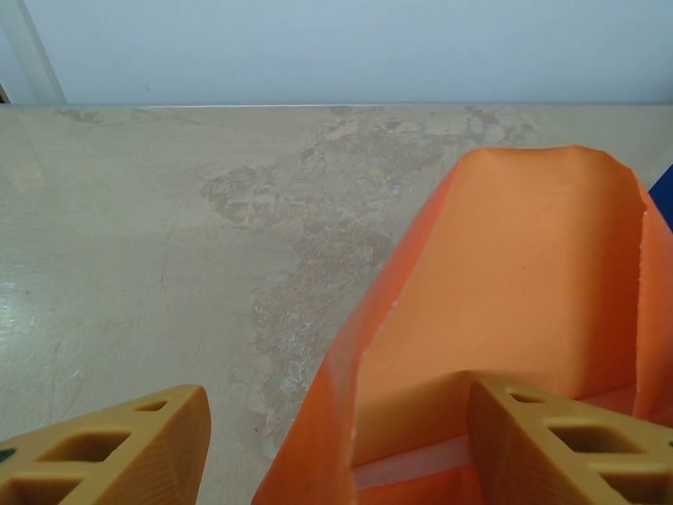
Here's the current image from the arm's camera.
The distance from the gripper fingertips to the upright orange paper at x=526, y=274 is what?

2.0 inches

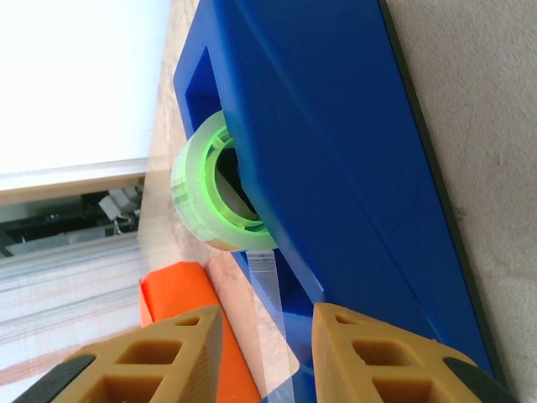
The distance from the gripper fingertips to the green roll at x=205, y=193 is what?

1.6 inches

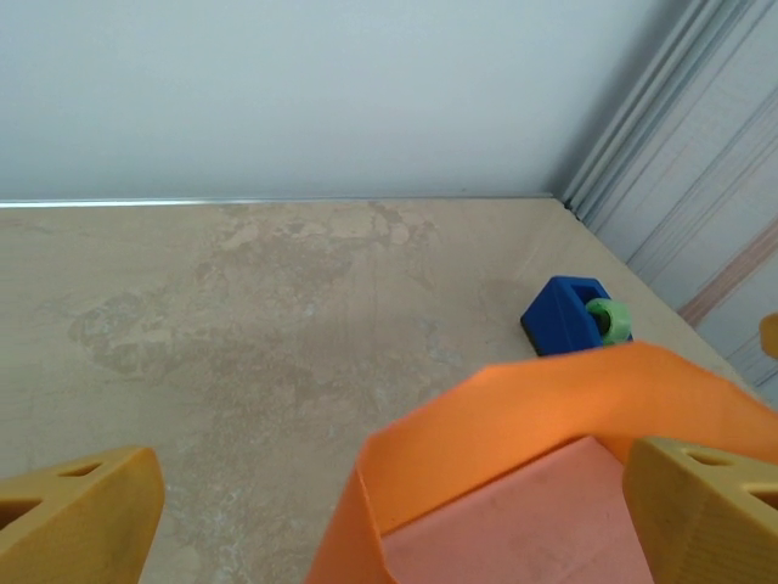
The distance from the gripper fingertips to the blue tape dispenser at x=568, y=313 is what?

15.0 inches

